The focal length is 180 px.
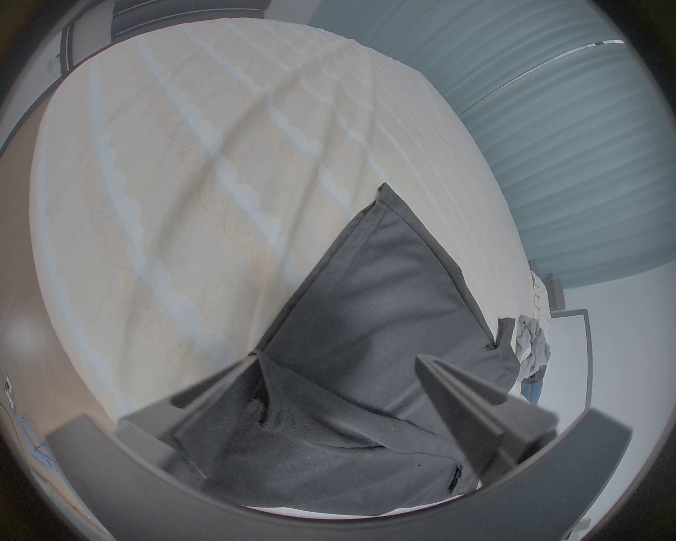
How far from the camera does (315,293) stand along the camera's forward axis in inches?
4.94

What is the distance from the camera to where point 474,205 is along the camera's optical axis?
356 mm

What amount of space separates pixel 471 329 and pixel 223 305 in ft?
1.019

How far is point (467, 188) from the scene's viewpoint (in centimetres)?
35.5

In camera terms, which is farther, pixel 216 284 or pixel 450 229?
pixel 450 229

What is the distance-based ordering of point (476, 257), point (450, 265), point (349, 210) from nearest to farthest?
point (349, 210), point (450, 265), point (476, 257)

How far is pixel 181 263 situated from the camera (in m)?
0.089

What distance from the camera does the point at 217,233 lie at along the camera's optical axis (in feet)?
0.337

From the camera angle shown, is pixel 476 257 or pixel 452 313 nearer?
pixel 452 313

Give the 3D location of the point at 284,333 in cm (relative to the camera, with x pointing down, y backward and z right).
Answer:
(4.0, -10.9, -3.3)

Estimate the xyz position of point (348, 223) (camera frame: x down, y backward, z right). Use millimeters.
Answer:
(-41, -154, 10)

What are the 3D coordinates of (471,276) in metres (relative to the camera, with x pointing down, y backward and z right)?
(0.010, -0.270, 0.233)

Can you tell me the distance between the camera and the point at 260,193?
12.1 cm

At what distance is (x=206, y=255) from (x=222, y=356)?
0.063m

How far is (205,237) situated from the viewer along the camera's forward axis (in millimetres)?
99

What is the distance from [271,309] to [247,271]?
29 millimetres

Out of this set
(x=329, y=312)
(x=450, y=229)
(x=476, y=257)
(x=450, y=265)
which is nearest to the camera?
(x=329, y=312)

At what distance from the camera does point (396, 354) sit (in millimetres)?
152

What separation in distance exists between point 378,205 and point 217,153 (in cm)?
14.3

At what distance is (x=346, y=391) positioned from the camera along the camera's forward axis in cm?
12.0

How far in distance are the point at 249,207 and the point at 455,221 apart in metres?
0.312

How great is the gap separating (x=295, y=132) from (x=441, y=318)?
255mm

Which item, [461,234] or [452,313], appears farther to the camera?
[461,234]
